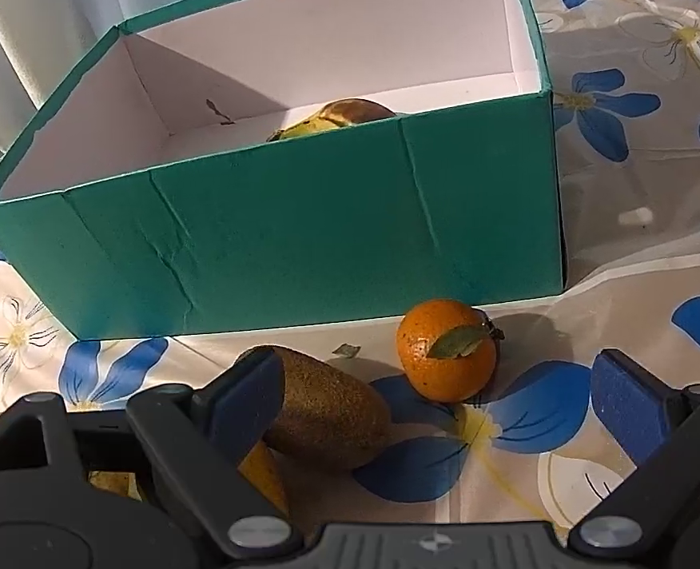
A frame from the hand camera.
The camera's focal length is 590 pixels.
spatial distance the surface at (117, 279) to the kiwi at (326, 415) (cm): 13.7
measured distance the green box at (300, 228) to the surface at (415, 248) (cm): 4.9
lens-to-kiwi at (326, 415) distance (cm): 22.1
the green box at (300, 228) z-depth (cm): 24.5
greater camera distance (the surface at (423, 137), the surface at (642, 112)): surface at (642, 112)
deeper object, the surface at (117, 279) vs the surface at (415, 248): surface at (117, 279)
